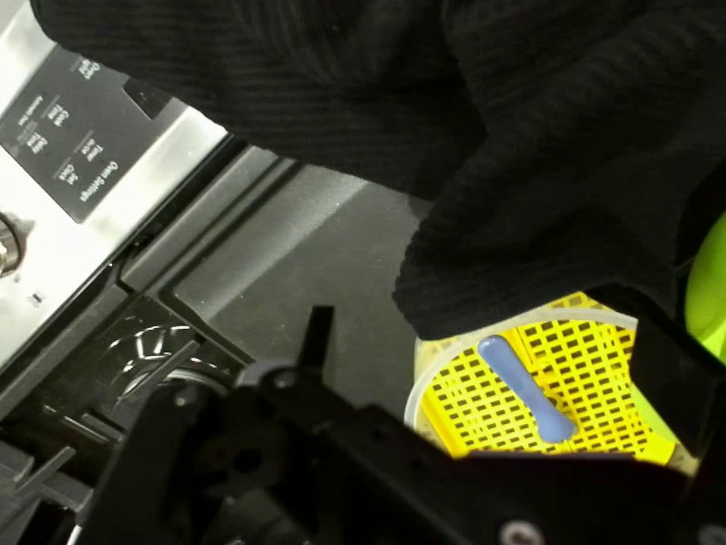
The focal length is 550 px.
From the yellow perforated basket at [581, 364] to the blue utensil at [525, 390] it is 5.8 centimeters.
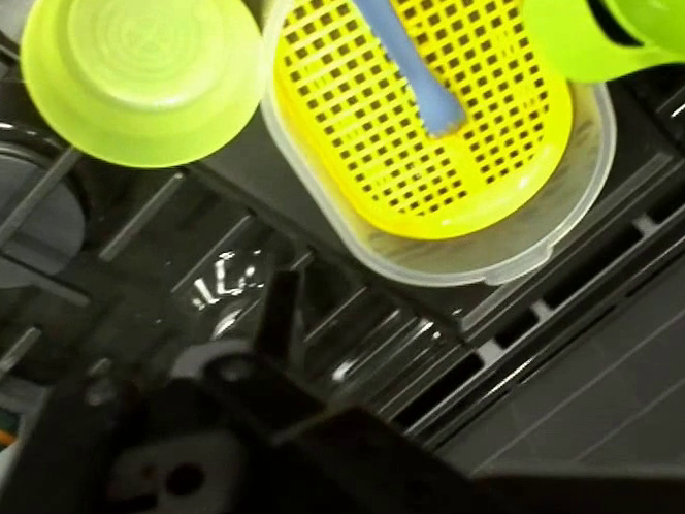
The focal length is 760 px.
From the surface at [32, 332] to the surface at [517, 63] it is 38.0 centimeters.
